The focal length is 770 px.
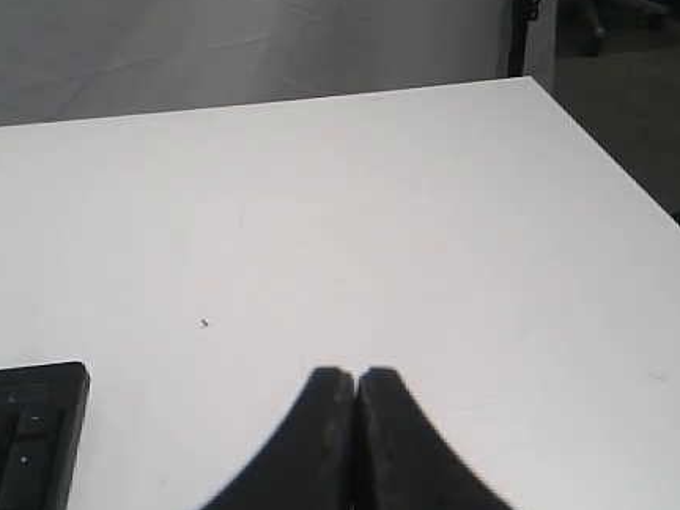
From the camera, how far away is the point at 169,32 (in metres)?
1.033

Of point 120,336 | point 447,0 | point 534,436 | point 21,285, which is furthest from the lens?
point 447,0

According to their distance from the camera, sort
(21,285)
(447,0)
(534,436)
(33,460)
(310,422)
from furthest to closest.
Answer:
(447,0), (21,285), (534,436), (33,460), (310,422)

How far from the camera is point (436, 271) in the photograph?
450 millimetres

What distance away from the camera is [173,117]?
25.61 inches

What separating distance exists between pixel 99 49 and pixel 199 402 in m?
0.781

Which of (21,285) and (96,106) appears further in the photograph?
(96,106)

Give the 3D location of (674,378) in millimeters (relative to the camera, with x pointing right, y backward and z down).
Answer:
(159, -370, 59)

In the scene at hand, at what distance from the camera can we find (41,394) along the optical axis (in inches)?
13.53

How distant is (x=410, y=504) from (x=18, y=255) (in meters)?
0.453

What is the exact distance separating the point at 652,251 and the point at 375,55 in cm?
72.6

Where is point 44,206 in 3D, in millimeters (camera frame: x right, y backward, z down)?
(-200, -529, -33)

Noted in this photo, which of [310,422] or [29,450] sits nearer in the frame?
[310,422]

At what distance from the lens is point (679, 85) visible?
8.457 ft

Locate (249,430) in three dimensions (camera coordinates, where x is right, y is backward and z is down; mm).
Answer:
(-41, -352, 79)

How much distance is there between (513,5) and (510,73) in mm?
101

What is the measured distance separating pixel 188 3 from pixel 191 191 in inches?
22.31

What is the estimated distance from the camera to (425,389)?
370 mm

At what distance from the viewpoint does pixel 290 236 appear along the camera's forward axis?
48.6 centimetres

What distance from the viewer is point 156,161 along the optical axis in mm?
583

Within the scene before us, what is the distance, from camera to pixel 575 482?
1.056ft

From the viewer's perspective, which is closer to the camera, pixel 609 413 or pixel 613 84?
pixel 609 413
